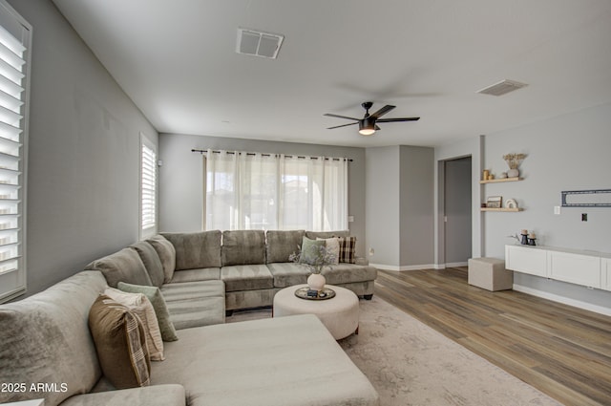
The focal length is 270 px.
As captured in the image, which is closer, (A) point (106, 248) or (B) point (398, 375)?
(B) point (398, 375)

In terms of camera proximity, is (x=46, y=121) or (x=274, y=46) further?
(x=274, y=46)

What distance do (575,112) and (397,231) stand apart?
3.23 metres

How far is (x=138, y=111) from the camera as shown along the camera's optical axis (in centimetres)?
366

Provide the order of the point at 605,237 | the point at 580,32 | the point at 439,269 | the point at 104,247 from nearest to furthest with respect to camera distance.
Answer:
the point at 580,32, the point at 104,247, the point at 605,237, the point at 439,269

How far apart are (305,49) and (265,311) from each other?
3004mm

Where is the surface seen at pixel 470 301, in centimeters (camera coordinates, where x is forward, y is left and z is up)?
(386, -234, -140)

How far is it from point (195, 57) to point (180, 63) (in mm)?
194

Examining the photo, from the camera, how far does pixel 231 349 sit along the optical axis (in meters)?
1.64

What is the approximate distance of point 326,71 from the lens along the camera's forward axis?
8.57ft

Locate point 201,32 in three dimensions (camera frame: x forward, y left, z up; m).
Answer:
(2.04, 0.78, 1.28)

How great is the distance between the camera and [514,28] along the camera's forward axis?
1.94m

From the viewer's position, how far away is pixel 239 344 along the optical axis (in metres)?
1.69

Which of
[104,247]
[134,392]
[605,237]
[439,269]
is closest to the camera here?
[134,392]

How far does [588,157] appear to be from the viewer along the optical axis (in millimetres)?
3566

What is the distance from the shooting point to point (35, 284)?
1.61 metres

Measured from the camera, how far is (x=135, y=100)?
336 cm

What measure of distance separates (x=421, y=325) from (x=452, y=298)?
1233mm

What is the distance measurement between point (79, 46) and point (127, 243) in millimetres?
2033

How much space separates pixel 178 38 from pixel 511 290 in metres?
5.55

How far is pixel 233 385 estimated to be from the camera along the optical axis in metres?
1.31

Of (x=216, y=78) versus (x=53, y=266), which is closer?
(x=53, y=266)

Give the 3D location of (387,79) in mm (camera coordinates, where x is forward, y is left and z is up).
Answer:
(2756, -830, 1252)
